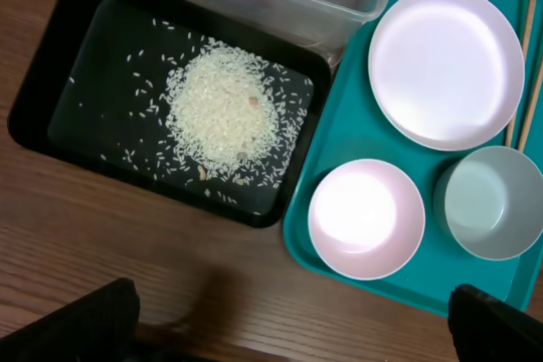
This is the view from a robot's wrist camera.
The black tray at (49, 111) has a depth from the camera of thirteen inches.
The lateral move that lines the hand up with the black tray at (49, 111) is ten inches left.
